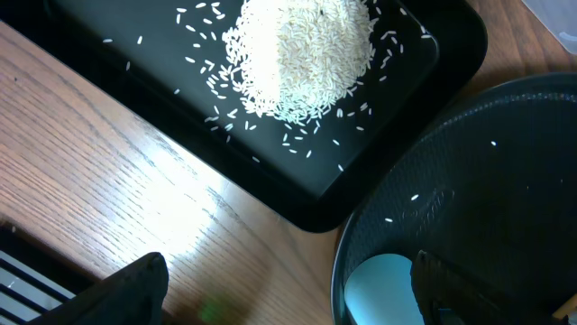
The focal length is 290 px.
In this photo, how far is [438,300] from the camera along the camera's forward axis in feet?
0.267

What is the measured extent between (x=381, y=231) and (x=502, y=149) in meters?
0.128

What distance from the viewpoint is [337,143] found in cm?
24.2

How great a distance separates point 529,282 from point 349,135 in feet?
0.832

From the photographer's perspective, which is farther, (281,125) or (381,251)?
(381,251)

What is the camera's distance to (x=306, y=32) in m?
0.215

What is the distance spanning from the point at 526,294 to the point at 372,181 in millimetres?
240

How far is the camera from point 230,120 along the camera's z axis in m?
0.229

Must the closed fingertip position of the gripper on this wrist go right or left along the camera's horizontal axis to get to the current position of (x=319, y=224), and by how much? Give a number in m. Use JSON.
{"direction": "right", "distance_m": 0.023}

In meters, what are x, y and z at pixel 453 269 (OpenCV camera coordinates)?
(0.043, 0.028, 0.076)

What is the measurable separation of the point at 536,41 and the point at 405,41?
0.374 ft

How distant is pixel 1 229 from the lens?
0.776 ft

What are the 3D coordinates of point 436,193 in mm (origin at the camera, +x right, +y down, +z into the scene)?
(131, 27, 260)

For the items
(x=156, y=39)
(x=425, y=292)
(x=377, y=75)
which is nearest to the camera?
(x=425, y=292)

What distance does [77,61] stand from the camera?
19.5 centimetres

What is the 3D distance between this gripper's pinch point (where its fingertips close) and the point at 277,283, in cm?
19.8

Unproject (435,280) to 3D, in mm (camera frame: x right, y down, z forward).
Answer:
(41, 33, 82)

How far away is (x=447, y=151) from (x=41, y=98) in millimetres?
323

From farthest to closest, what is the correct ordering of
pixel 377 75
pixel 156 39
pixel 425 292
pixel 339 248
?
pixel 339 248 > pixel 377 75 > pixel 156 39 > pixel 425 292

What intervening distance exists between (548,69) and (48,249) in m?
0.450

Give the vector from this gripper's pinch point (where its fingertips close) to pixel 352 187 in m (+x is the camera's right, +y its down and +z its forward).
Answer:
(0.050, -0.014, 0.139)

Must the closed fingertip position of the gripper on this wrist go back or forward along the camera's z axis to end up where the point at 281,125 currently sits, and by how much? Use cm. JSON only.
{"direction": "forward", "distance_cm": 13.8}

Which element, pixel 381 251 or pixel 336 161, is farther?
pixel 381 251

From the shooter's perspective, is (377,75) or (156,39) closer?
(156,39)

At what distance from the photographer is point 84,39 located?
0.204 meters

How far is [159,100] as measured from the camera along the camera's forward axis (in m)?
0.217

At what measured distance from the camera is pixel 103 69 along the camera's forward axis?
20.5 cm
